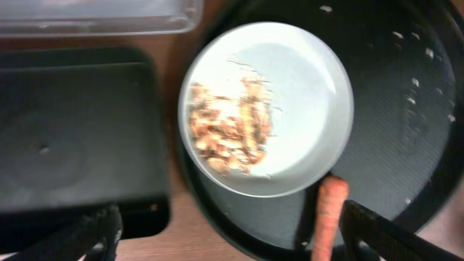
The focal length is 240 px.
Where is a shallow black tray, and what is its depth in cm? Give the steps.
Location: (83, 147)
Opposite edges: (76, 48), (84, 213)
Span in the image = √((84 − 76)² + (213 − 48)²) = 165 px
Actual span ≈ 17.8 cm
Depth = focal length × actual span / span in the image = 240 × 17.8 / 165 = 25.9 cm
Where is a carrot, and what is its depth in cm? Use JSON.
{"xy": [334, 189], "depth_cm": 26.6}
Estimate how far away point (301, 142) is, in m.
0.279
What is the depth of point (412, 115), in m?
0.291
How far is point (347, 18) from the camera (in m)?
0.264
